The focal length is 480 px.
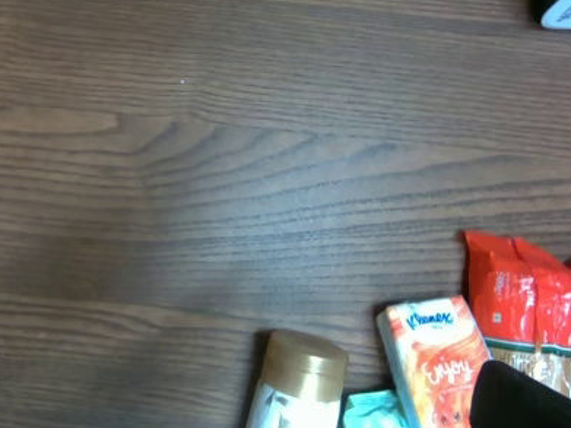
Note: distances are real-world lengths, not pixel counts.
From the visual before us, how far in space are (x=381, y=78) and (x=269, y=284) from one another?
0.521 feet

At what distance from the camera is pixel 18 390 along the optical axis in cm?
27.6

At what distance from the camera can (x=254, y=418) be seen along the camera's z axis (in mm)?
271

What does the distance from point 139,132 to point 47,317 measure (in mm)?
134

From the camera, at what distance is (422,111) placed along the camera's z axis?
0.339m

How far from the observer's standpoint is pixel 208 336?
301mm

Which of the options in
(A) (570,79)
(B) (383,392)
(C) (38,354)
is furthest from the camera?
(A) (570,79)

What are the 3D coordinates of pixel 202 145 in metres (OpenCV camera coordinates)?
(-0.055, -0.045, 0.309)

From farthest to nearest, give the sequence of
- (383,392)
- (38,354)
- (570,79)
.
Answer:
(570,79)
(383,392)
(38,354)

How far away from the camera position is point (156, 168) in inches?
11.91

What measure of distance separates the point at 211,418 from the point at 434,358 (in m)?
0.141

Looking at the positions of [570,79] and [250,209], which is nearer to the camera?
[250,209]

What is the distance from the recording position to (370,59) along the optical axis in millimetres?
335

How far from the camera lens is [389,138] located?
0.333 meters

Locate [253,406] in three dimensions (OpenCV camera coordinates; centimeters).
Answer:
(-1.9, 11.4, 27.8)

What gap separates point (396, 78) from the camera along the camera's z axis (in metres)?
0.337

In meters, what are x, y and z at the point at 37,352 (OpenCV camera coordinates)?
(-0.157, 0.088, 0.280)

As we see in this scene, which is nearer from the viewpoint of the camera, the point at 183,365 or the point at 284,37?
the point at 183,365

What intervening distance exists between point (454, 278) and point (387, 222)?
2.29 inches

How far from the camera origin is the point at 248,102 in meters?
0.317

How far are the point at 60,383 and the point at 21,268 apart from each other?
78 mm

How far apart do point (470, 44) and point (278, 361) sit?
252mm

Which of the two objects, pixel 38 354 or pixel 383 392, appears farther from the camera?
pixel 383 392
